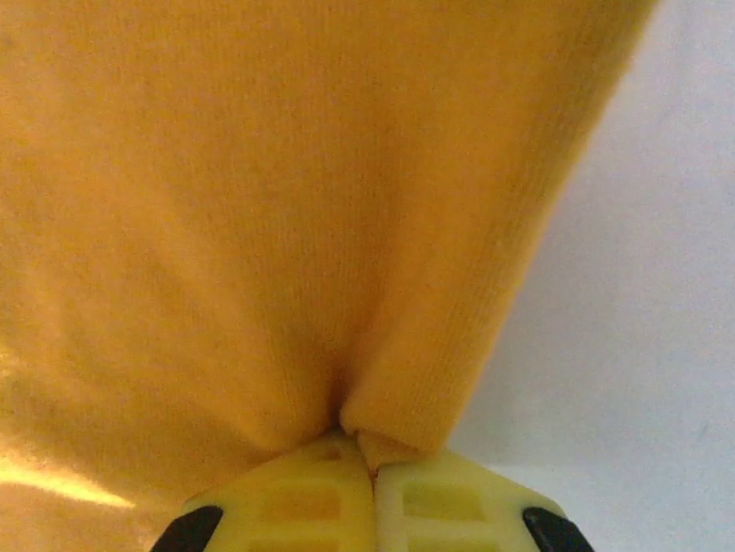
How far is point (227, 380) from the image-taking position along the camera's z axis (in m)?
0.092

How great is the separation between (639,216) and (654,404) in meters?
0.033

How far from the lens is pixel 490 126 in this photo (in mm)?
71

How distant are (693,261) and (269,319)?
0.222ft

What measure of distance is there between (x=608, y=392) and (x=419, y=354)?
0.033 m

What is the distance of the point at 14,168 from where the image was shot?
0.083m

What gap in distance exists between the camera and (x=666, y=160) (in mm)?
67

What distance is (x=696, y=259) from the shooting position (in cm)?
7.1

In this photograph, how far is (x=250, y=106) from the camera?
0.076 metres

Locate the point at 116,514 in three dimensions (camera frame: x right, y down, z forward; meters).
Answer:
(-0.055, 0.053, 0.105)

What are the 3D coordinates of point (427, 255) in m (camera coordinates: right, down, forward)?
(0.010, -0.003, 0.078)

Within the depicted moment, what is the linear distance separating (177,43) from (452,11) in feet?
0.135

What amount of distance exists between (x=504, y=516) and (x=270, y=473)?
0.115ft

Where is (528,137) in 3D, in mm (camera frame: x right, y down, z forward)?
(23, -20, 69)

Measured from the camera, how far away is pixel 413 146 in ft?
0.250

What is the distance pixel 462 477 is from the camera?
0.073m

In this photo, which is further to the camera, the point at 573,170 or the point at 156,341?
the point at 156,341

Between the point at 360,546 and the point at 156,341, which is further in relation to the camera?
the point at 156,341

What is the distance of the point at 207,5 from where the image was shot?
7.0 centimetres
